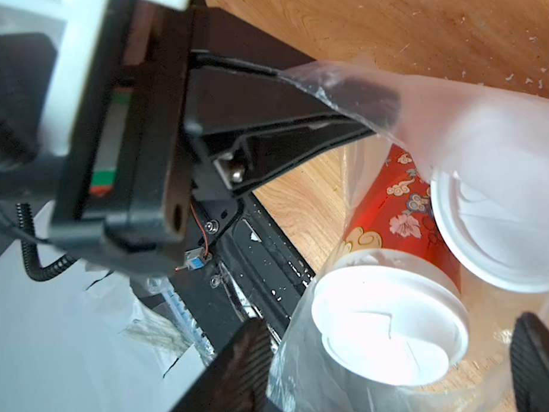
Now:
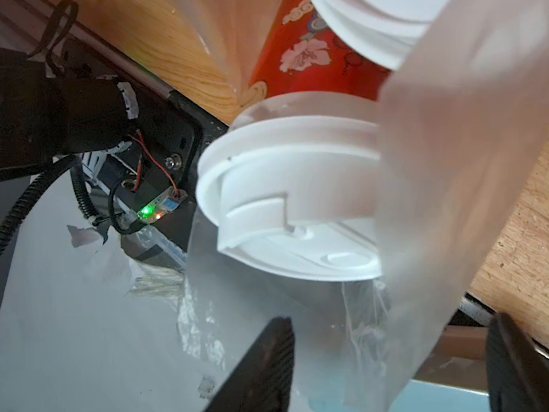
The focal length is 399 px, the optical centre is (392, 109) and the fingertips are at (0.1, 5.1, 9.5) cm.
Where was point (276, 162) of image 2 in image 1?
[396, 296]
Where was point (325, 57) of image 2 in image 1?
[418, 232]
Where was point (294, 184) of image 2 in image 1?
[403, 313]
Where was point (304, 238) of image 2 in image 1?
[381, 345]
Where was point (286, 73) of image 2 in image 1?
[394, 235]
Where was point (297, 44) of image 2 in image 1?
[400, 216]
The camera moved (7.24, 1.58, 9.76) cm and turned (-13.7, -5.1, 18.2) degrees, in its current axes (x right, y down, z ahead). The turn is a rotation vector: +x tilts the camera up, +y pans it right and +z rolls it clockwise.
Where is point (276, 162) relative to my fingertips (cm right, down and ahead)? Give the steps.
Match in image 1: (396, 296)
Lens distortion: small
Without the rotation = (396, 296) rotated by (13.7, 5.1, -18.2) degrees = (470, 177)
Shift in x = 470 - 276 = 194 px
Pixels from centre = 470 - 392 = 78 px
Depth = (focal length * move right - pixels from centre * move ahead) / shift = (399 * 7.24 - 78 * 9.76) / 194 = (2888.76 - 761.28) / 194 = 2127.48 / 194 = 11.0 cm
Right of the camera = (x - centre x) * depth / focal length = (276 - 392) * 11.0 / 399 = -3.2 cm
Down from the camera = (y - centre y) * depth / focal length = (162 - 109) * 11.0 / 399 = 1.5 cm
Offset = (right, down, depth) - fingertips = (-3.2, 1.5, 11.0) - (0.1, 5.1, 9.5) = (-3.3, -3.6, 1.5) cm
Between the fingers? no
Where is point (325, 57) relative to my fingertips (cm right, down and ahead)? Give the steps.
Match in image 1: (418, 232)
Lens distortion: small
Without the rotation = (418, 232) rotated by (13.7, 5.1, -18.2) degrees = (473, 116)
Shift in x = 473 - 325 = 148 px
Pixels from centre = 473 - 392 = 81 px
Depth = (focal length * move right - pixels from centre * move ahead) / shift = (399 * 7.24 - 81 * 9.76) / 148 = (2888.76 - 790.56) / 148 = 2098.2 / 148 = 14.2 cm
Right of the camera: about -2.4 cm
Down from the camera: about -1.7 cm
Offset = (right, down, depth) - fingertips = (-2.4, -1.7, 14.2) - (0.1, 5.1, 9.5) = (-2.5, -6.8, 4.7) cm
Between the fingers? no
